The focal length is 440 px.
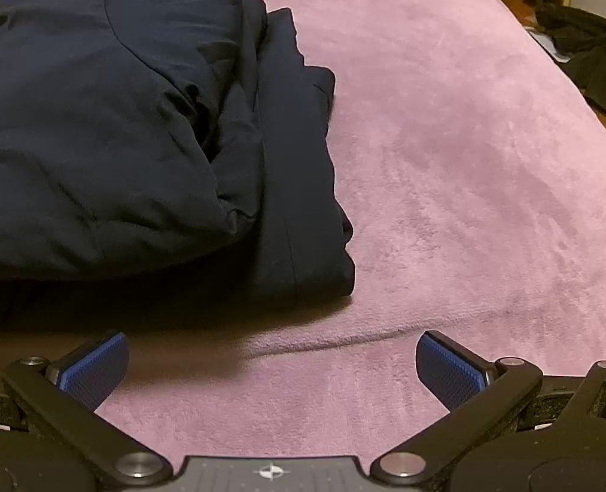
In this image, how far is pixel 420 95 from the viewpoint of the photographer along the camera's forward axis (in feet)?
1.343

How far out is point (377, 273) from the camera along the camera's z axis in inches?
11.46

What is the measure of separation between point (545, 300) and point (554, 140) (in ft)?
0.634

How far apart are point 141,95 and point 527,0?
7.745ft

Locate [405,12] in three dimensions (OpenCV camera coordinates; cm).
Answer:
(13.8, -30.0, 51.3)

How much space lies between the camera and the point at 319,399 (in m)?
0.242

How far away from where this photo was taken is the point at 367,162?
34.9 cm

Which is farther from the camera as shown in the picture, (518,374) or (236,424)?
(236,424)

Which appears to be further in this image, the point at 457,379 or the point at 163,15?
the point at 163,15

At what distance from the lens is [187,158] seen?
19.8 centimetres

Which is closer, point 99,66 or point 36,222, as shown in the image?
point 36,222

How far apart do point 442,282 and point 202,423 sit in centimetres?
17.6

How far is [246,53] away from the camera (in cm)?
29.8

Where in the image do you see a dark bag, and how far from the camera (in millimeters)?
[593,51], 1401 millimeters

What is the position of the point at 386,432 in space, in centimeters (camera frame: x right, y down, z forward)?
(4.8, 10.4, 23.3)

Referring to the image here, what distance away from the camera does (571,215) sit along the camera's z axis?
13.09 inches

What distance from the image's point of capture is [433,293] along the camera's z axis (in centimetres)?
28.5

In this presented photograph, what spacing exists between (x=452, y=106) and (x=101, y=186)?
33.9 cm
